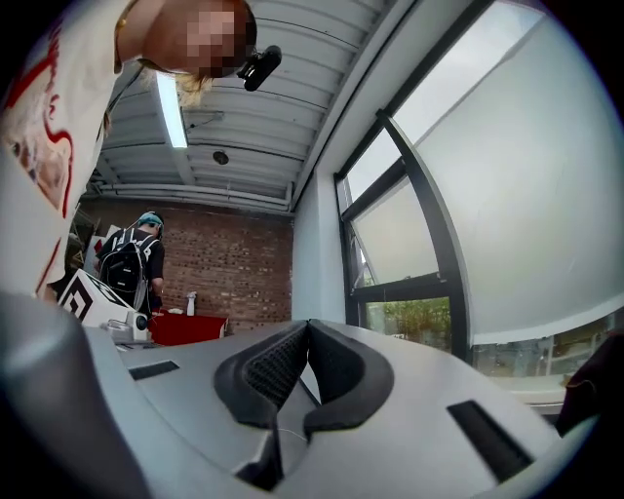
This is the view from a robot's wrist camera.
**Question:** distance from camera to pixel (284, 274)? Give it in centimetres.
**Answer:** 231.5 centimetres

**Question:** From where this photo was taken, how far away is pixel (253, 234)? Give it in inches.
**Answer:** 92.4 inches

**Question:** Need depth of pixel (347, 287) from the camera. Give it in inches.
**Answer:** 52.5 inches

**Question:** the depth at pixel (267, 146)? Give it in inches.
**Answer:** 67.6 inches

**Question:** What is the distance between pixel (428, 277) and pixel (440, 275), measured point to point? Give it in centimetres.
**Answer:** 7.1 centimetres

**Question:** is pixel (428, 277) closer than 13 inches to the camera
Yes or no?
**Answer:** no

